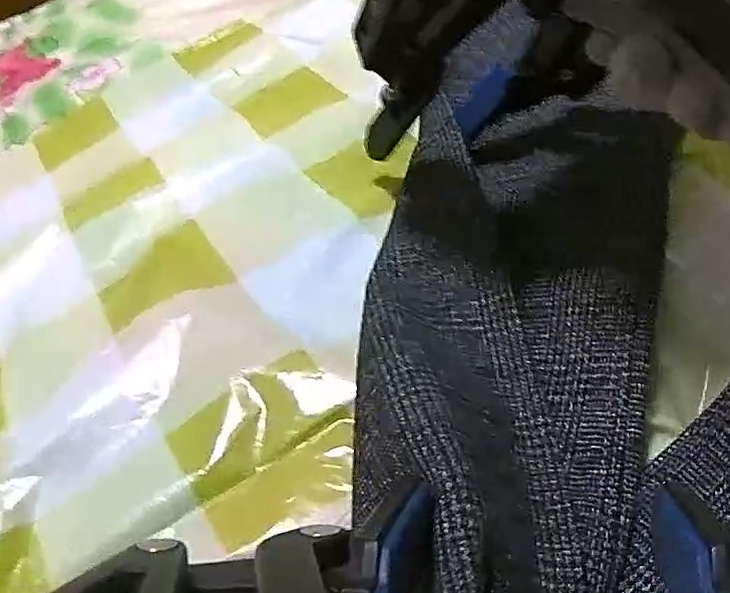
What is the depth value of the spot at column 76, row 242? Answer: Approx. 34 centimetres.
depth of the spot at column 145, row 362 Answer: Approx. 26 centimetres.
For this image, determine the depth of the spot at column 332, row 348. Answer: Approx. 24 centimetres.
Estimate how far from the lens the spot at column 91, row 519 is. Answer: Approx. 21 centimetres.
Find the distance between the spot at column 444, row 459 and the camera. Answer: Approx. 17 centimetres.
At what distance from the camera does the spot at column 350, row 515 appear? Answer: Approx. 19 centimetres.
